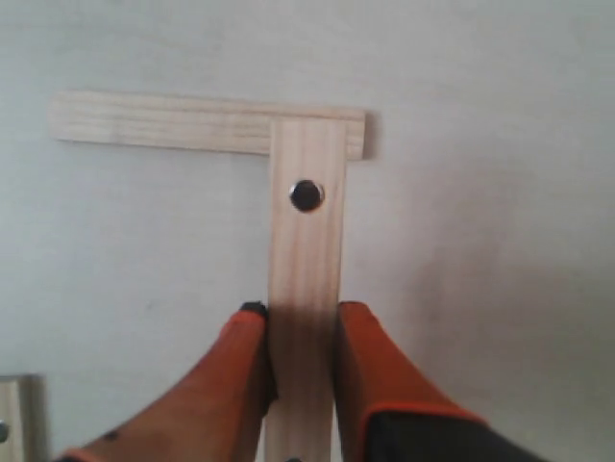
### how far between point 94,273 and point 490,201
In cm, please. Round it. Reply in plain English.
14 cm

### What's the distance from my viewpoint to point 94,273? In cm, please. Round it. Reply in plain English.
I'd say 17 cm.

### What's the depth of point 490,201 in this frame? In cm, please. Round it. Reply in plain English.
It's about 17 cm away.

